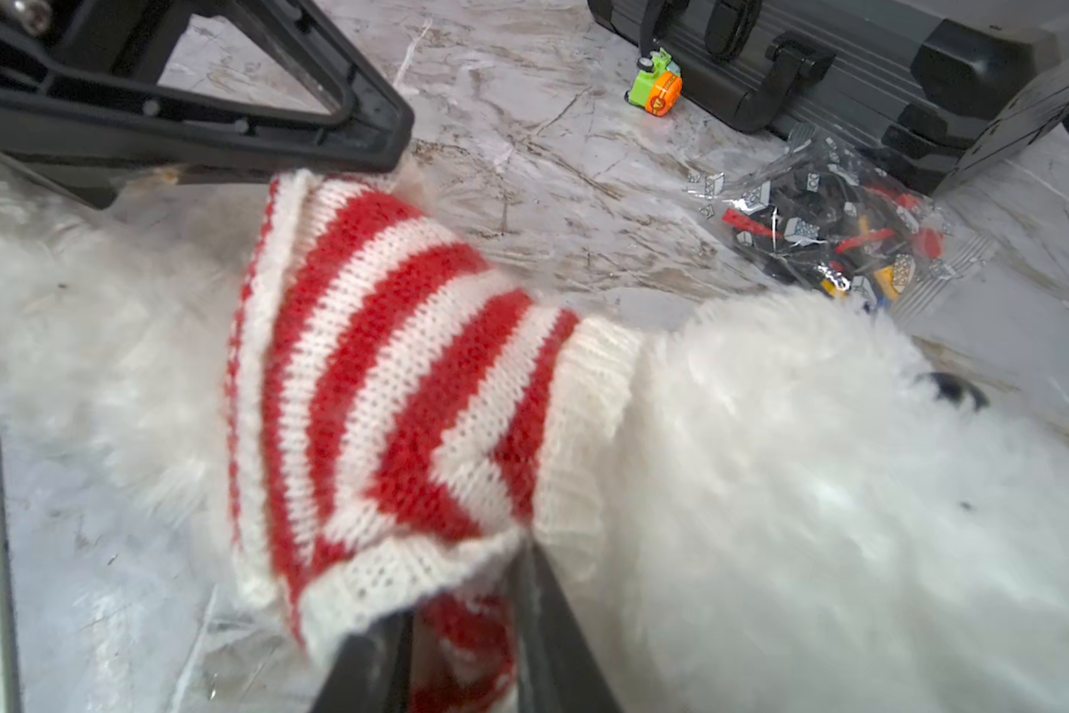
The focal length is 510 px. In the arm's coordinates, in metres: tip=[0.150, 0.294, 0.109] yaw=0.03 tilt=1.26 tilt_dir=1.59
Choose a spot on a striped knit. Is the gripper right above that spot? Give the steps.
Striped knit: pixel (409, 451)
Where the gripper would land: (459, 572)
Offset right in the image ≈ -0.009 m
Offset up in the image ≈ 0.010 m
Image right, in the arm's axes = (cos(yaw), sin(yaw)) = (cos(0.03), sin(0.03)) = (1.000, 0.030)
Image up, in the arm's axes = (-sin(yaw), cos(yaw)) = (-0.030, 1.000)
Move = offset right × image right + offset up × image up = -0.009 × (1.000, 0.030) + 0.010 × (-0.030, 1.000) = (-0.009, 0.010) m
Target = tip + move = (0.150, 0.294) + (-0.009, 0.010) = (0.141, 0.304) m
Length of the move = √((-0.009)² + 0.010²) = 0.013 m
Lined up (within 0.02 m)? 0.013 < 0.02, so yes
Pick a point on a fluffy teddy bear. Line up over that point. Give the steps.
Fluffy teddy bear: pixel (982, 605)
Where the gripper would land: (459, 572)
Offset right in the image ≈ 0.085 m
Offset up in the image ≈ -0.010 m
Image right, in the arm's axes = (cos(yaw), sin(yaw)) = (cos(0.03), sin(0.03)) = (1.000, 0.030)
Image up, in the arm's axes = (-sin(yaw), cos(yaw)) = (-0.030, 1.000)
Move = offset right × image right + offset up × image up = 0.085 × (1.000, 0.030) + (-0.010) × (-0.030, 1.000) = (0.085, -0.007) m
Target = tip + move = (0.150, 0.294) + (0.085, -0.007) = (0.235, 0.287) m
Length of the move = √(0.085² + (-0.007)²) = 0.085 m
Lined up to begin with (within 0.02 m)? 0.085 ≥ 0.02, so no
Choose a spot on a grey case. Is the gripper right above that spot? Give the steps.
Grey case: pixel (831, 17)
Where the gripper would land: (459, 572)
Offset right in the image ≈ 0.238 m
Offset up in the image ≈ 0.305 m
Image right, in the arm's axes = (cos(yaw), sin(yaw)) = (cos(0.03), sin(0.03)) = (1.000, 0.030)
Image up, in the arm's axes = (-sin(yaw), cos(yaw)) = (-0.030, 1.000)
Move = offset right × image right + offset up × image up = 0.238 × (1.000, 0.030) + 0.305 × (-0.030, 1.000) = (0.229, 0.312) m
Target = tip + move = (0.150, 0.294) + (0.229, 0.312) = (0.379, 0.606) m
Length of the move = √(0.229² + 0.312²) = 0.387 m
Lined up (within 0.02 m)? 0.387 ≥ 0.02, so no
